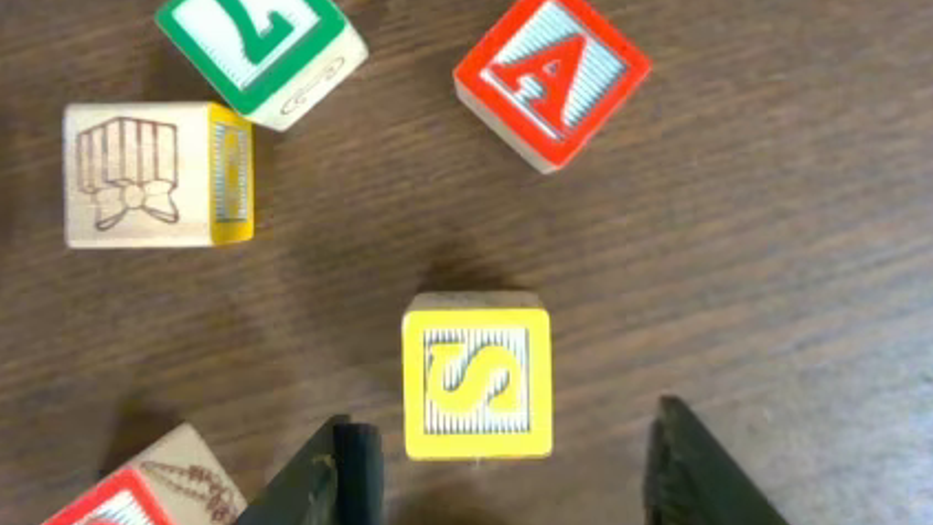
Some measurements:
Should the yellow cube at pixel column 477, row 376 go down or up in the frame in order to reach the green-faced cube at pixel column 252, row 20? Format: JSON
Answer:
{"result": "up"}
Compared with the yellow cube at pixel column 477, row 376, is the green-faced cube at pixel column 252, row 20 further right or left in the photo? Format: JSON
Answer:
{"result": "left"}
